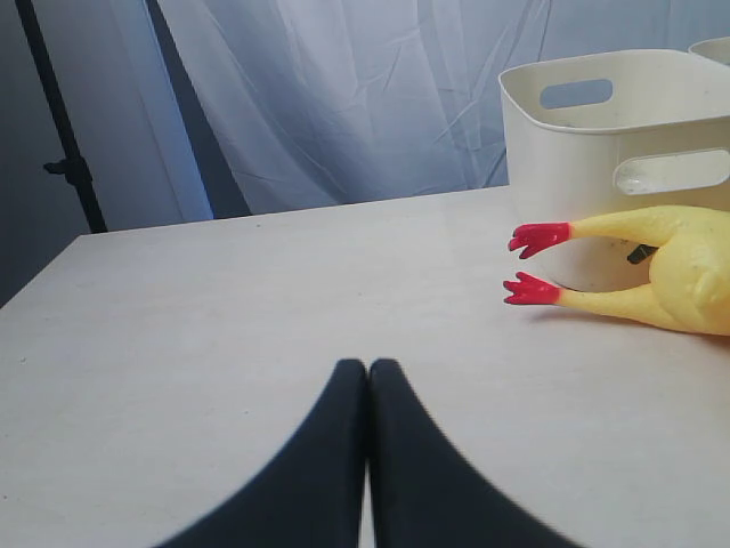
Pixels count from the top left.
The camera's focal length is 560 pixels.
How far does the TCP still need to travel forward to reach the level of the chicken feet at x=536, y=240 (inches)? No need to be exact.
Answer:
About 11 inches.
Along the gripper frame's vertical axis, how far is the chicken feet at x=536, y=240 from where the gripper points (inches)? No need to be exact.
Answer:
3 inches down.
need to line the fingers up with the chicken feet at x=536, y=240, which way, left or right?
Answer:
Right.
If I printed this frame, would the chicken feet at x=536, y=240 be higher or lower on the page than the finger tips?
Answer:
Higher.
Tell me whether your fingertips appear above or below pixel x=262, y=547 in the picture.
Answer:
Above.
